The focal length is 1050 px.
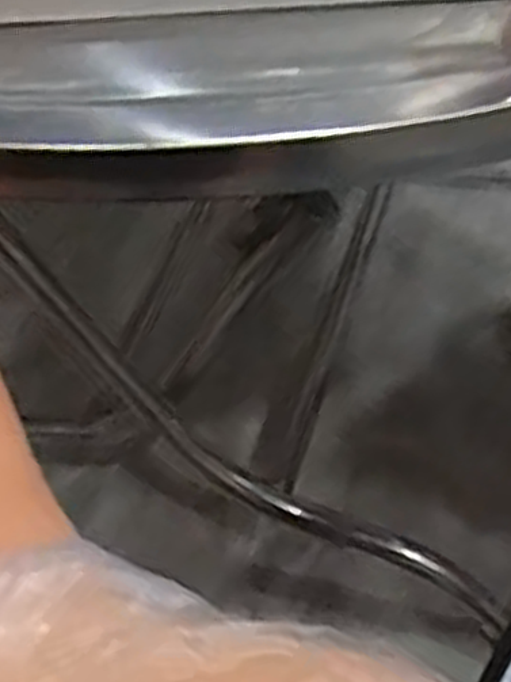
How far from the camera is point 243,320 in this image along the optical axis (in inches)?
48.07

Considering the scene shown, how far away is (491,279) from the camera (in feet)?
4.819

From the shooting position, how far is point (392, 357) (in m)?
1.436

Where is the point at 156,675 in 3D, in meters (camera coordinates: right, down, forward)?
(-0.018, 0.060, 0.191)

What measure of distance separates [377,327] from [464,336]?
0.123 m

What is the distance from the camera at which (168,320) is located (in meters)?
1.527

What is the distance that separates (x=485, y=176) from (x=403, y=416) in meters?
0.499

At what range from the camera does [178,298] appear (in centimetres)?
151.1

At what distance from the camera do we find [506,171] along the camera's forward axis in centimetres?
163.5

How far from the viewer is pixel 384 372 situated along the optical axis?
142.7 cm

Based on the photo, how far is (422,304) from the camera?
1.472 meters

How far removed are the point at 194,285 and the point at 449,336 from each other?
1.194 ft

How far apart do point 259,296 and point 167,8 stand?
71.1 centimetres

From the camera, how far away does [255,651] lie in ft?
0.648

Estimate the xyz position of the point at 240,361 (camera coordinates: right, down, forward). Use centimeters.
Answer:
(-1.8, 2.3, 126.1)

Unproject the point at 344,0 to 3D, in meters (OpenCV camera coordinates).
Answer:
(0.044, -0.168, 0.506)
